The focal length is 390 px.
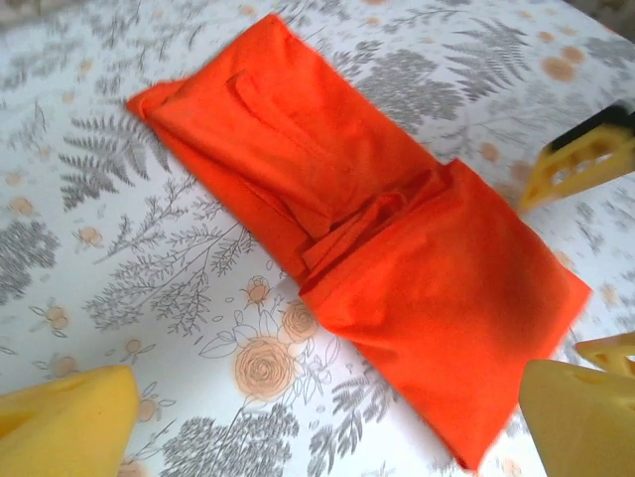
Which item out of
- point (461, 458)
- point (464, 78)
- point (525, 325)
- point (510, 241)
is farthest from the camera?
point (464, 78)

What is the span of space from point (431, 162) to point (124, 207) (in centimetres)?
25.9

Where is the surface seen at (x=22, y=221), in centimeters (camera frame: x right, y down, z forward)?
(-22.3, -1.3, 28.5)

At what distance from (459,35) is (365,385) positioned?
41.1 centimetres

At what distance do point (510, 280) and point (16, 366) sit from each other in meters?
0.344

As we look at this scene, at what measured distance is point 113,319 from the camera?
264 mm

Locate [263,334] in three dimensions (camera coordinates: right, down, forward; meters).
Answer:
(-0.041, 0.067, 0.272)

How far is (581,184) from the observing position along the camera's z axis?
0.649 feet

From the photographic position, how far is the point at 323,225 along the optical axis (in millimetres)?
293

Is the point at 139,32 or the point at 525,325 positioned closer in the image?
the point at 525,325

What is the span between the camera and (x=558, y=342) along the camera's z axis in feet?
0.921

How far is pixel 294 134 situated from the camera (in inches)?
13.15

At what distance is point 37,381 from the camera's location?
244 millimetres

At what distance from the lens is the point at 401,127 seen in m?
0.376

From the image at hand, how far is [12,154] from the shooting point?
308 millimetres

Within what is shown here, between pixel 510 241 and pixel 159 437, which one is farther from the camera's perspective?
pixel 510 241

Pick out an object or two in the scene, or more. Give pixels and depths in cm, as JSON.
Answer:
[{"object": "orange shirt", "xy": [397, 257], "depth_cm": 28.2}]
